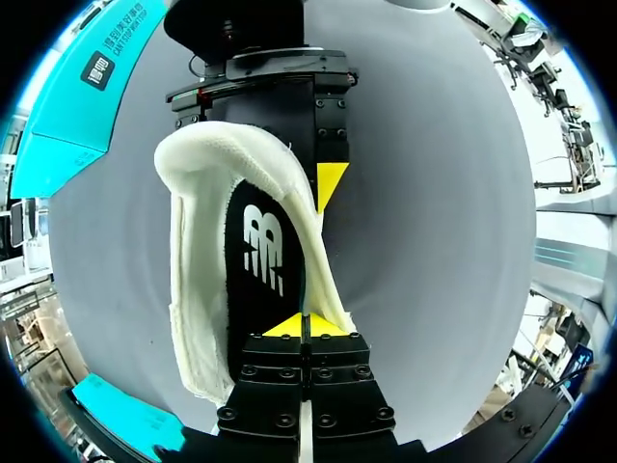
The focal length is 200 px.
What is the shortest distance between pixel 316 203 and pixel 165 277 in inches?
6.57

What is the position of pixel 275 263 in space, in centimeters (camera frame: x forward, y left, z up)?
(12.7, 2.0, -1.7)

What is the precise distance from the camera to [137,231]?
16.3 centimetres

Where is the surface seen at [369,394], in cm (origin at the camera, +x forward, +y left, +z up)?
(5.2, -2.1, -5.4)

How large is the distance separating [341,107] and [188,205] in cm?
10.6

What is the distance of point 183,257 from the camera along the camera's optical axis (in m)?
0.087

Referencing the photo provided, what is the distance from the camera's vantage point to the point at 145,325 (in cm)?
17.2

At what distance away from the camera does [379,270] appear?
0.174 m

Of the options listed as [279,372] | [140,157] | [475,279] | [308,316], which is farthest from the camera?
[475,279]

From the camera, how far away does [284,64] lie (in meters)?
0.089

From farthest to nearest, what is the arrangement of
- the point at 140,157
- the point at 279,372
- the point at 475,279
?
the point at 475,279
the point at 140,157
the point at 279,372

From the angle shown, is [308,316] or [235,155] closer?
[235,155]

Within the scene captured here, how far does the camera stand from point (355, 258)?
172 mm

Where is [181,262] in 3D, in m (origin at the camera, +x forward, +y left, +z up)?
(0.087, 0.062, -0.013)

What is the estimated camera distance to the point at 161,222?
0.163 m

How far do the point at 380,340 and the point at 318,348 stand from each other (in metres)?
0.141

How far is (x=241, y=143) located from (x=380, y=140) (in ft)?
0.476

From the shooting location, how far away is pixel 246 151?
68 millimetres

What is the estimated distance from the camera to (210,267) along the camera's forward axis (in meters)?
0.112

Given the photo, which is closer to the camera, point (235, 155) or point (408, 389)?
point (235, 155)

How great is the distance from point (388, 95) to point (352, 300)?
0.206 m

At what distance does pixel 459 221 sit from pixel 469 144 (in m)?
0.099

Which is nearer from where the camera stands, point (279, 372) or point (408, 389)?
point (279, 372)
